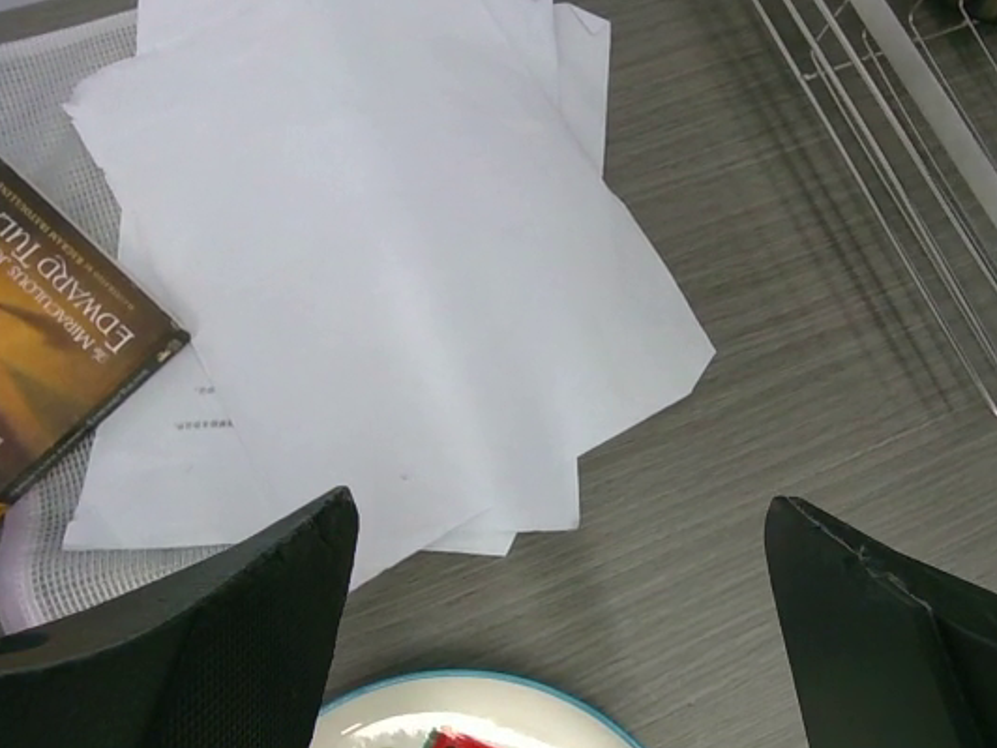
(1) To push the book at pixel (77, 336) off the farther of the photo's left and right edges, which side of it do I poke, left or right?
Solution: left
(2) Which way, right or left, would I slide the gripper in a photo edit to move it away from the book at pixel (77, 336)?
Solution: right
